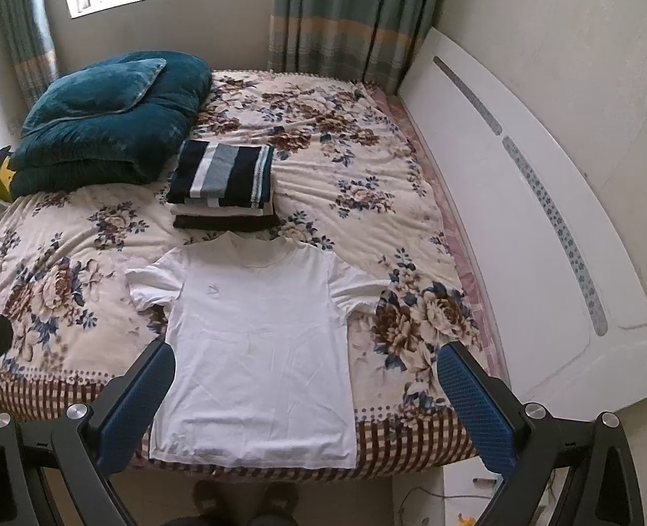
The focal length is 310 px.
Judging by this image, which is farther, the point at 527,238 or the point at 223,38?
the point at 223,38

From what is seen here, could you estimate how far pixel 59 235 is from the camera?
71.6 centimetres

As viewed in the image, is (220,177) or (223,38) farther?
(223,38)

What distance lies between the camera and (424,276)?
34.62 inches

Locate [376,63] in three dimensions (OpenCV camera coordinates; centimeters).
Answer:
(31.3, -112.5, 148.4)

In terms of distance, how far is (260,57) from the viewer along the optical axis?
1.487 meters

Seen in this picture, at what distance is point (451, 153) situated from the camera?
3.658 feet

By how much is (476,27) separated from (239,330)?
1.453 metres

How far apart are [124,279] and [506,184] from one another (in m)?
1.160

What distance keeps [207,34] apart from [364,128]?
3.599 ft

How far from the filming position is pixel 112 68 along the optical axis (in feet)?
2.773

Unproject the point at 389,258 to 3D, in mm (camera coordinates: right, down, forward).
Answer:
(191, -13, 893)

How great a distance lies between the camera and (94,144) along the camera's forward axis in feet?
2.407

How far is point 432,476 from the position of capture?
0.678 meters

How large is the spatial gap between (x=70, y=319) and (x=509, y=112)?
1.461m

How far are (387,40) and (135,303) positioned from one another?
1.701 m

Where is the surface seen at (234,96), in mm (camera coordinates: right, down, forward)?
(-398, -745, 1210)

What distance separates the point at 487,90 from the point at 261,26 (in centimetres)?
123.2

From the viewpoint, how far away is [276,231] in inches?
34.58

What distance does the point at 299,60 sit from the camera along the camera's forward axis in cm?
146.2

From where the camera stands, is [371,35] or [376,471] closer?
[376,471]
